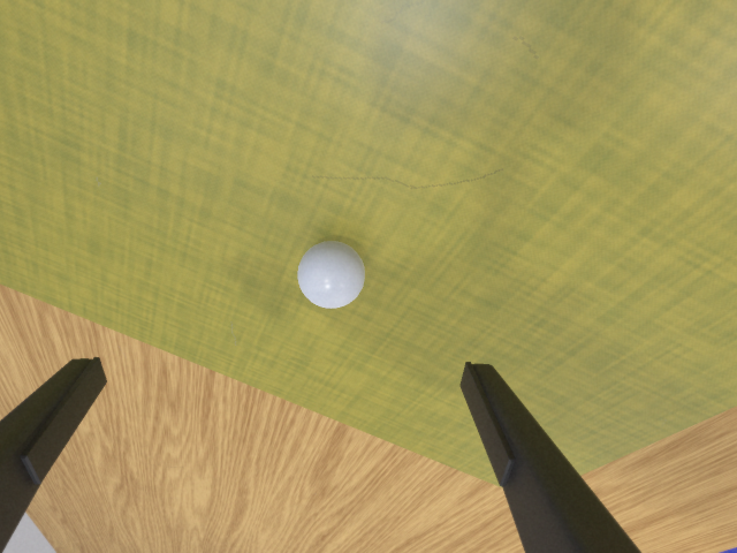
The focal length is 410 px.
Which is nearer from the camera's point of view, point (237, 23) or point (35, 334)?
point (237, 23)

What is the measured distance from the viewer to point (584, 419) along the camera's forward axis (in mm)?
235

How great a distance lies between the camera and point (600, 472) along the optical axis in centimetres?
26.8

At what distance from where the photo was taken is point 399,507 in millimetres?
346

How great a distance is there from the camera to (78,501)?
48.5cm

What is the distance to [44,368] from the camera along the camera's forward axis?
287mm

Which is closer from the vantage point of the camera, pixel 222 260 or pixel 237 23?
pixel 237 23

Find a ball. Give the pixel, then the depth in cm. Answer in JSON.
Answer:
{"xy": [331, 274], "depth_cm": 15.8}

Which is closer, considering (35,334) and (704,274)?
(704,274)

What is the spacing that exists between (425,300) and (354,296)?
4.2cm

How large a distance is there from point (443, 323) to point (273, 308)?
8.7 centimetres

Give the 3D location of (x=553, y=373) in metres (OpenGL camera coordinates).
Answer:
(0.092, -0.049, -0.215)

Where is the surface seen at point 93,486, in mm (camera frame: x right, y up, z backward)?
(-315, -240, -439)

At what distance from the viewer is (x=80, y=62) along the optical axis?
0.141 meters

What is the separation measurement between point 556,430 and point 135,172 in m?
0.258

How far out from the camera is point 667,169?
0.474 feet

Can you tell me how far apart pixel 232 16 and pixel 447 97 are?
0.074 m

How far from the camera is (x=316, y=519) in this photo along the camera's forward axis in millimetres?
393
